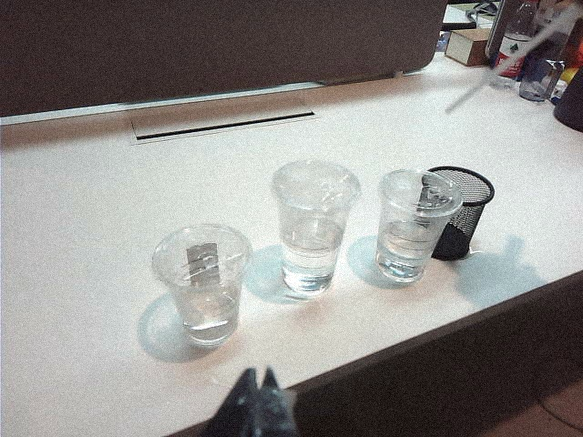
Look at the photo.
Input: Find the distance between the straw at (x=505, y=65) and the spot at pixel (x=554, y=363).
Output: 35.9 inches.
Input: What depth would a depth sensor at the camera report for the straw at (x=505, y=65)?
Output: 40.5 inches.
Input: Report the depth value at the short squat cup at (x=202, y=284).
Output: 15.2 inches.
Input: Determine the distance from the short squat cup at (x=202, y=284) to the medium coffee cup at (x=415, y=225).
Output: 9.3 inches.
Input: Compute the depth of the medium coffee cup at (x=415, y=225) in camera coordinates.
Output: 18.0 inches.
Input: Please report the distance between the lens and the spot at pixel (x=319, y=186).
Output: 17.4 inches.
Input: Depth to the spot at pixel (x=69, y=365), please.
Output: 16.6 inches.
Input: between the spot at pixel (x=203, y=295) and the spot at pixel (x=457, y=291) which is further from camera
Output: The spot at pixel (x=457, y=291).
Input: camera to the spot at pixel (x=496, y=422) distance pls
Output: 44.8 inches.
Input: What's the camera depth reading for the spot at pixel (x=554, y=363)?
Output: 50.7 inches.
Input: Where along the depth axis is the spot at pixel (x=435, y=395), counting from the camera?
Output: 46.9 inches.
